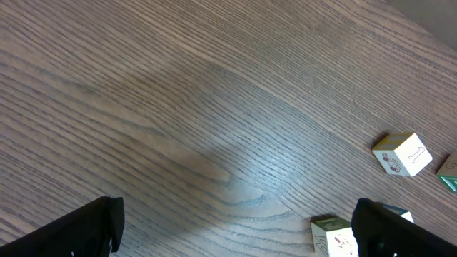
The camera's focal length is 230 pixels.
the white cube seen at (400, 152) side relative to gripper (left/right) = right
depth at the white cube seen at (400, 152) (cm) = 21.3
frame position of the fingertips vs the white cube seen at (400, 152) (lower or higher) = lower
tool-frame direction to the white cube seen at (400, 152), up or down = down
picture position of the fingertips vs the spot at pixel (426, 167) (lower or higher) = lower
